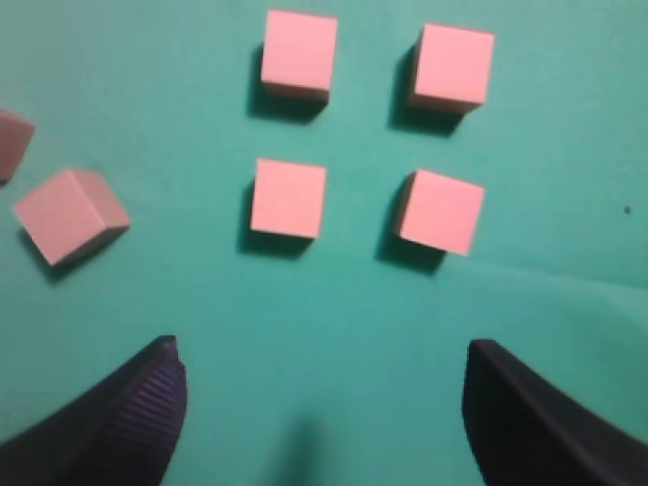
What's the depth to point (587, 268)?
25.7cm
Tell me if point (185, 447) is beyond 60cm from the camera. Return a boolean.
false
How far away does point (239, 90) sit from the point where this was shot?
24.7cm
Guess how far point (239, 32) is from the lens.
24.6cm
